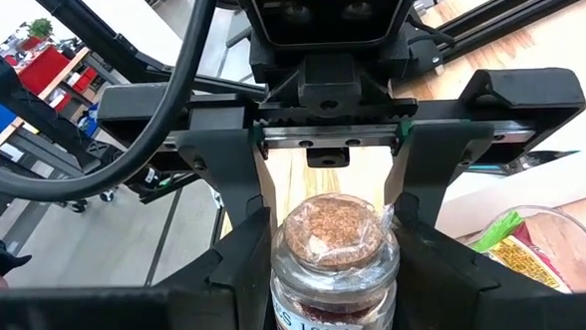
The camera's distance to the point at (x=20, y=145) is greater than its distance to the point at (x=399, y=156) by 246.8 cm.
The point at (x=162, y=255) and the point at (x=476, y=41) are 209.8 cm apart.
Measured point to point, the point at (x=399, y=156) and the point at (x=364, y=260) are 5.0 cm apart.
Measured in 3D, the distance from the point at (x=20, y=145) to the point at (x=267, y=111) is 324.7 cm.
